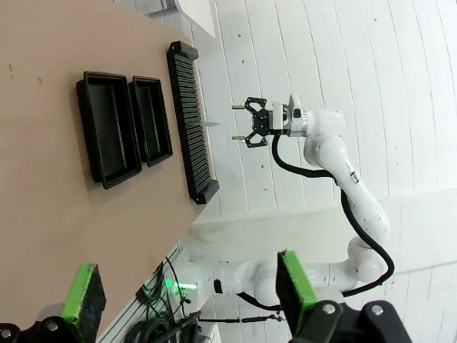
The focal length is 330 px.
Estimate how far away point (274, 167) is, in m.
2.088
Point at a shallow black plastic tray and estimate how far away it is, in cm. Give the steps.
Position in the image: (103, 93)
Edge pixels: (99, 73), (118, 183)
Apparent size = sqrt((118 - 99)^2 + (183 - 73)^2) = 112 px
Real size ≈ 19.0 cm
Depth = focal length * real size / apparent size = 330 * 19.0 / 112 = 56.0 cm
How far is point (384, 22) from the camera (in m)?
1.745
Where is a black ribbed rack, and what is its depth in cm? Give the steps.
Position in the image: (202, 186)
Edge pixels: (180, 41), (205, 203)
Apparent size = sqrt((205 - 180)^2 + (203 - 41)^2) = 164 px
Real size ≈ 47.9 cm
Depth = focal length * real size / apparent size = 330 * 47.9 / 164 = 96.4 cm
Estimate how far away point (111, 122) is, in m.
0.594
